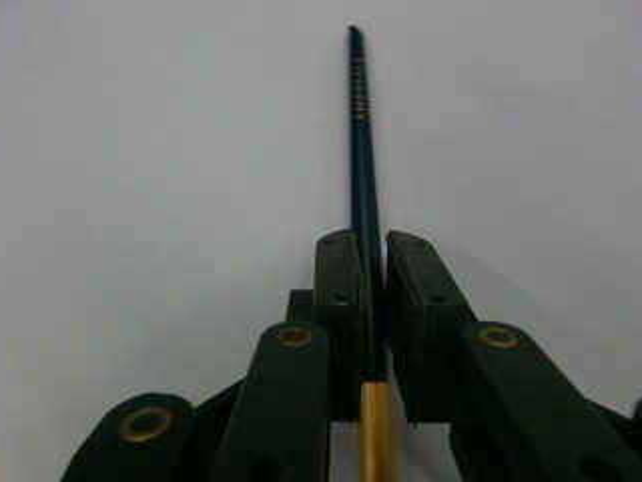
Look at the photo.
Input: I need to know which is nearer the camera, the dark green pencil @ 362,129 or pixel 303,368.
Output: pixel 303,368
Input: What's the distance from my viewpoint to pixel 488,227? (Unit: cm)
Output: 11.6 centimeters
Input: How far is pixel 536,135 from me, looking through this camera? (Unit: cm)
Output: 12.6 centimeters
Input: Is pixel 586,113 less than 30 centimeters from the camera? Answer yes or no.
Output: yes
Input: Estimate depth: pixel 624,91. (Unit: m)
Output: 0.131 meters
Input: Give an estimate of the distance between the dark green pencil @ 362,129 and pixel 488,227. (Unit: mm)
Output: 45 millimeters
